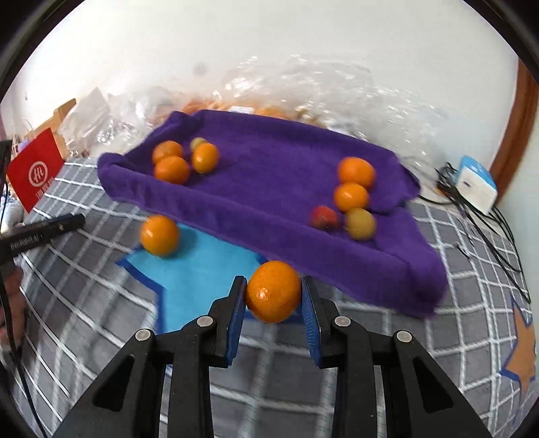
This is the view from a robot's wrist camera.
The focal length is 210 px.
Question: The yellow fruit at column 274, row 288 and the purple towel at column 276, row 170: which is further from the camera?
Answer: The purple towel

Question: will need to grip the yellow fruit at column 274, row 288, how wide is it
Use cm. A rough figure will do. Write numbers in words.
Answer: Three centimetres

